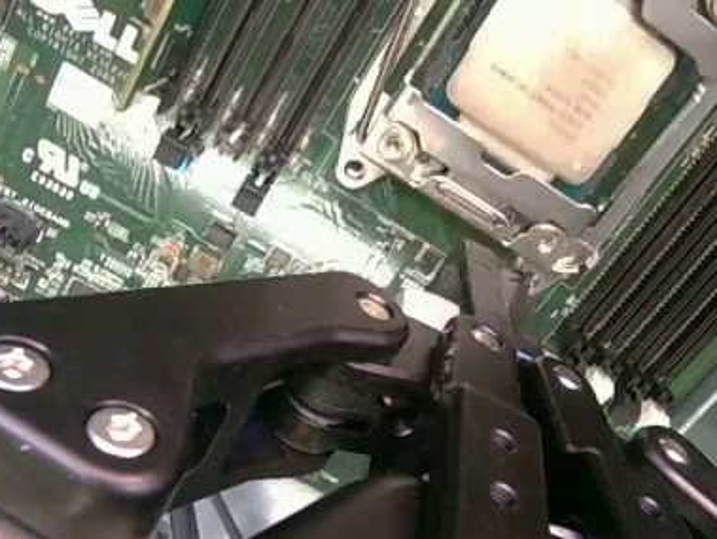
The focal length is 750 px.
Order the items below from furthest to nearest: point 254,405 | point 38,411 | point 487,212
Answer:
point 487,212, point 254,405, point 38,411

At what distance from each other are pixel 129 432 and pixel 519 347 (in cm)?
8.3

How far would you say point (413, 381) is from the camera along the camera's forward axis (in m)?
0.115

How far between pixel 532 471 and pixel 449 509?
0.017 meters

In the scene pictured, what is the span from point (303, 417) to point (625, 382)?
0.418 feet

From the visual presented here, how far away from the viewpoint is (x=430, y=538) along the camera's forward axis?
0.073m

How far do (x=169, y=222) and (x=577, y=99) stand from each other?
111mm

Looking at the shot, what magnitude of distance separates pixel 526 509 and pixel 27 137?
0.562ft

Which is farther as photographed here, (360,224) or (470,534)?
(360,224)

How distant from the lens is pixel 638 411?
203 mm

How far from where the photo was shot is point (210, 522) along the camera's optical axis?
0.265 meters

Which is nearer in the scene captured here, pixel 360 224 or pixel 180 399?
pixel 180 399

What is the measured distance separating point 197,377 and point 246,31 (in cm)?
12.2

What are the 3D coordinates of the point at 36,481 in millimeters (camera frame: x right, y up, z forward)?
(-27, -18, 65)

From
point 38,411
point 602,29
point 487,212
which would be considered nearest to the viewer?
point 38,411

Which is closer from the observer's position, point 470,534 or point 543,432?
point 470,534

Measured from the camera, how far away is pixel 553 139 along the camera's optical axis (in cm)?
18.3

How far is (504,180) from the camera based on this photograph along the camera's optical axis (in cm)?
19.0

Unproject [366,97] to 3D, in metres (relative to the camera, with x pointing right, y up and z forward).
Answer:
(0.002, 0.042, 0.189)

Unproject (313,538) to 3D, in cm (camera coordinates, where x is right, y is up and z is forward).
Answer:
(-0.4, -2.6, 7.2)

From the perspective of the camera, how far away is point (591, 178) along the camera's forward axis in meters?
0.190

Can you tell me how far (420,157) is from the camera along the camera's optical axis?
19.2cm

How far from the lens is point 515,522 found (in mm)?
76
